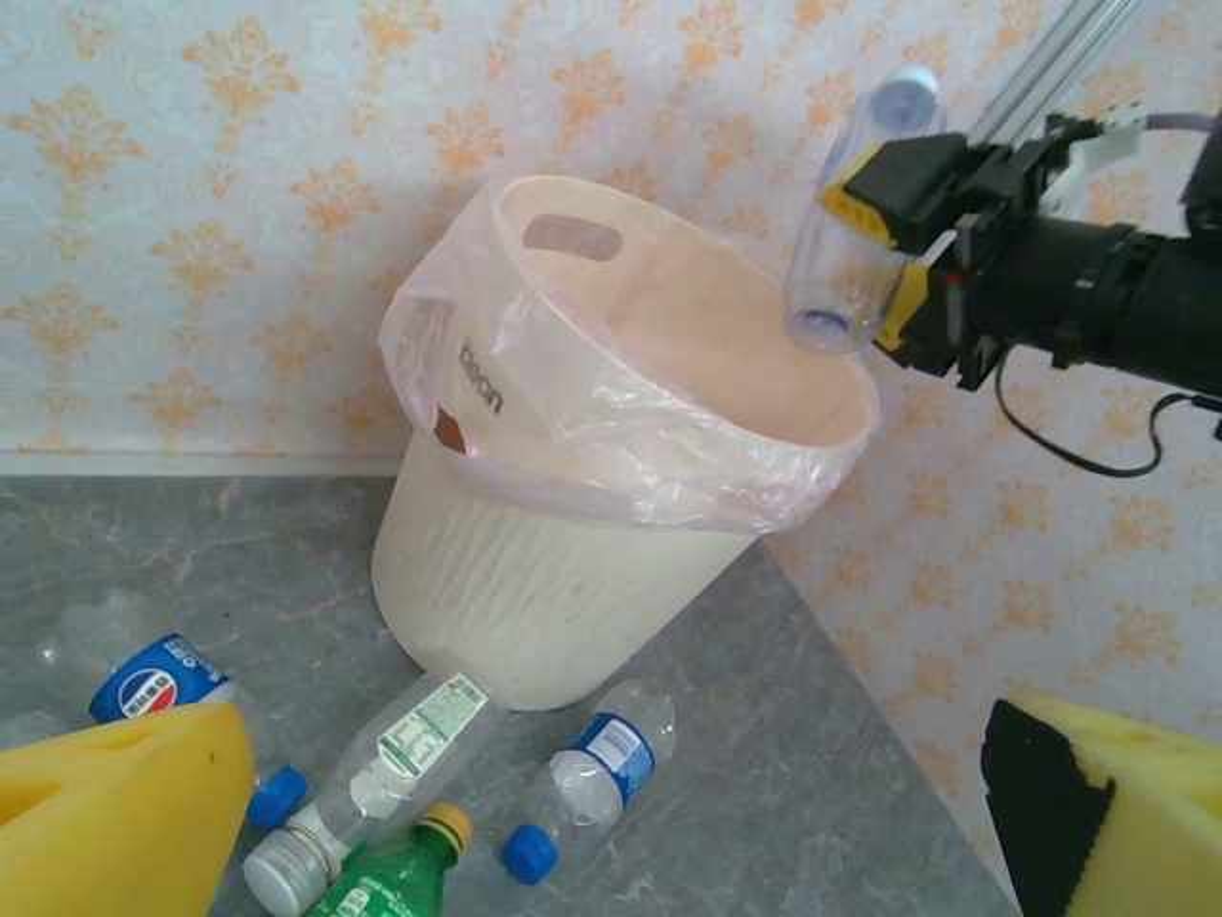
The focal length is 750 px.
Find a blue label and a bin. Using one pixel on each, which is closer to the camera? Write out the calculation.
Blue label: pixel (608, 740), depth ≈ 49.7 cm
Bin: pixel (613, 402), depth ≈ 34.8 cm
Compare the depths: 34.8 < 49.7
Closer to the camera: bin
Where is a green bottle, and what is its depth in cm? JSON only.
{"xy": [396, 883], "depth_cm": 37.4}
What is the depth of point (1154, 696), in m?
0.626
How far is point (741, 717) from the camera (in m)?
0.649
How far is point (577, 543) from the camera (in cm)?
41.9
